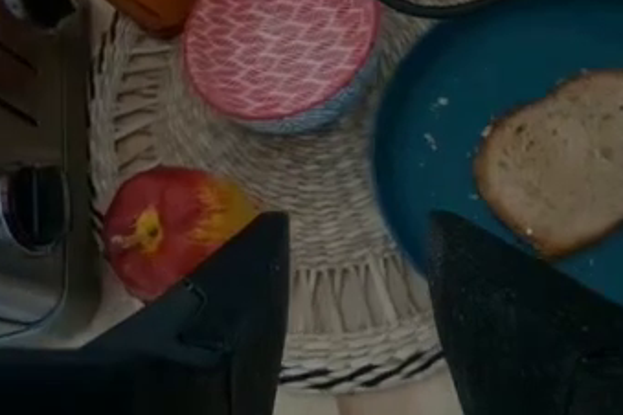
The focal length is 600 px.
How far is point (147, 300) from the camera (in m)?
0.305
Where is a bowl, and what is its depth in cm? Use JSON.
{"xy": [283, 21], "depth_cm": 34.9}
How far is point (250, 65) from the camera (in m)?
0.344
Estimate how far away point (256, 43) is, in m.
0.350
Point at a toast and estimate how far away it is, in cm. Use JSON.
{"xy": [590, 155], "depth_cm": 31.4}
